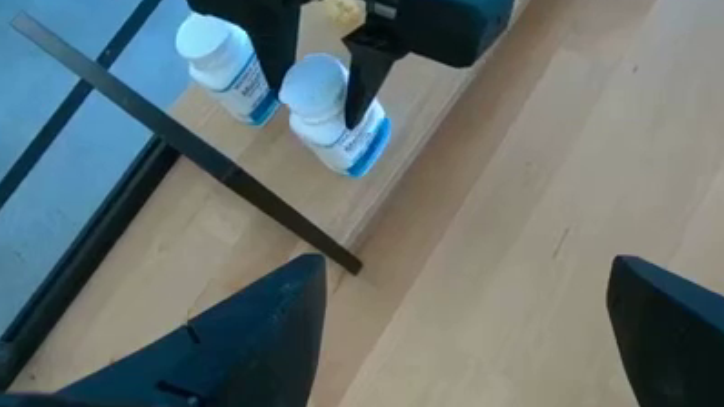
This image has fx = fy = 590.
How far is the white cap at (315,77) beyond where the jaws currently end, along the gripper axis?
A: 9.9 inches B: 20.5 inches C: 4.7 inches
Answer:
A
How much lateral travel brings the tool tip in line with the white cap at (315,77)?
A: 2.6 inches to the left B: 2.6 inches to the right
Answer:
A
how much further forward from fingertips to the white bottle at (346,148)
A: 22.5 inches B: 10.5 inches C: 15.3 inches
Answer:
B
Exercise: find the lateral displacement from the fingertips to the white bottle at (346,148).
A: 2.0 inches to the right B: 2.0 inches to the left
Answer:
B
